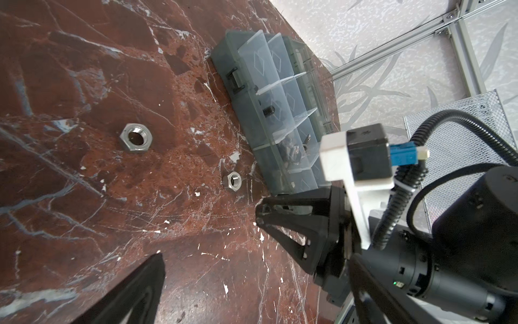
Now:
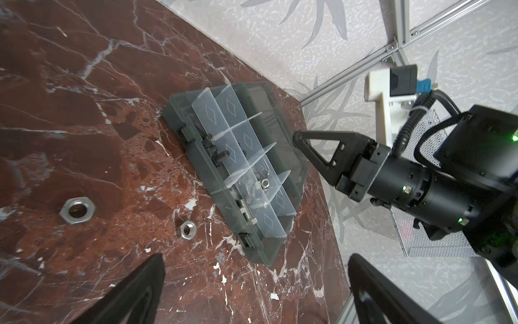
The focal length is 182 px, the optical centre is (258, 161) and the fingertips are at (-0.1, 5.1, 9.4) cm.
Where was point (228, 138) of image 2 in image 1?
[273, 94]
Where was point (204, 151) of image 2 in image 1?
[256, 100]
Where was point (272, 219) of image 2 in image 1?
[309, 185]
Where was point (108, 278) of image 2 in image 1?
[163, 214]
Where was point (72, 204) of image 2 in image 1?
[132, 130]
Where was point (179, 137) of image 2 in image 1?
[227, 83]
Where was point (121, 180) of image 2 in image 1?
[173, 117]
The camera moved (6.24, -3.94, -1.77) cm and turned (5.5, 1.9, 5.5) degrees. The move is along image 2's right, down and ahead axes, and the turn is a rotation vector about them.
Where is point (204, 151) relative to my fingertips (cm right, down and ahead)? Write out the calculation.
In image 1: (256, 100)
Lens distortion: small
With the camera's turn undone = (256, 100) rotated by (-5.5, -1.9, -5.5) degrees = (245, 120)
Shift in x = 245 − 204 = 41 px
Pixels from centre = 245 − 258 = -13 px
Depth = (focal length × move right − pixels from centre × move ahead) ÷ shift = (182 × 6.24 − (-13) × (-1.77)) ÷ 41 = (1135.68 − 23.01) ÷ 41 = 1112.67 ÷ 41 = 27.1 cm
Right of the camera = (x − centre x) × depth ÷ focal length = (204 − 258) × 27.1 ÷ 182 = -8.0 cm
Down from the camera = (y − centre y) × depth ÷ focal length = (151 − 161) × 27.1 ÷ 182 = -1.5 cm
Offset = (right, down, depth) − fingertips = (-8.0, -1.5, 27.1) − (-0.1, 5.1, 9.4) = (-7.9, -6.6, 17.7) cm
If I closed now, would that point be between the fingertips? no
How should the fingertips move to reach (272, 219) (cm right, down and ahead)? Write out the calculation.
In image 1: (309, 185)
Lens distortion: small
With the camera's turn undone = (309, 185) rotated by (-5.5, -1.9, -5.5) degrees = (306, 198)
Shift in x = 306 − 272 = 34 px
Pixels from centre = 306 − 258 = 48 px
Depth = (focal length × move right − pixels from centre × move ahead) ÷ shift = (182 × 6.24 − 48 × (-1.77)) ÷ 34 = (1135.68 − (-84.96)) ÷ 34 = 1220.64 ÷ 34 = 35.9 cm
Right of the camera ≈ 2.8 cm
Down from the camera ≈ 10.7 cm
Offset = (right, down, depth) − fingertips = (2.8, 10.7, 35.9) − (-0.1, 5.1, 9.4) = (2.9, 5.6, 26.5) cm
If I closed now, would that point be between the fingertips? no
